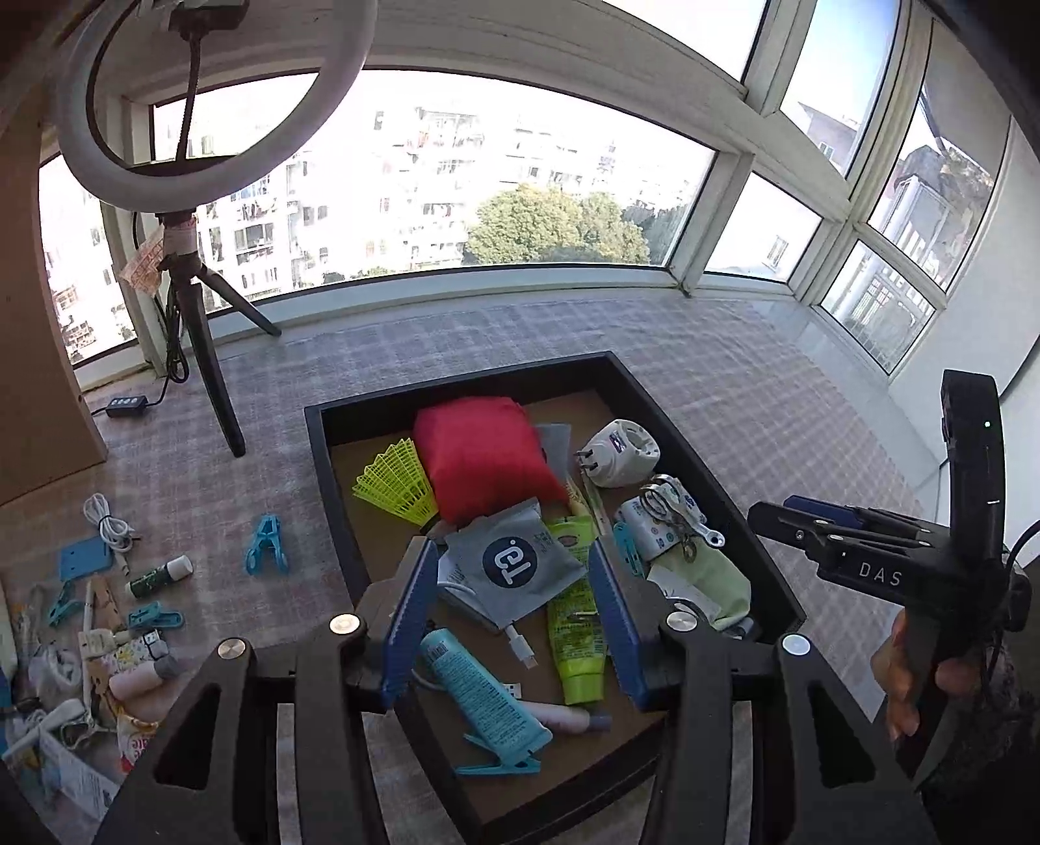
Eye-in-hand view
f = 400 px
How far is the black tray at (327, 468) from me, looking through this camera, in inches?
Approximately 10.5 inches.
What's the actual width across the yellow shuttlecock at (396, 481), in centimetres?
Approximately 5.2 centimetres.
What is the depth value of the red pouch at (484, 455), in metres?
Approximately 0.302 metres.
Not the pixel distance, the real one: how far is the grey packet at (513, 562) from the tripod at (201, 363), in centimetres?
Approximately 30.8 centimetres.
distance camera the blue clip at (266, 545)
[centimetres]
Approximately 25.5 centimetres.
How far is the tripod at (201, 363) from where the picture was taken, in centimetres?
Approximately 26.1 centimetres.
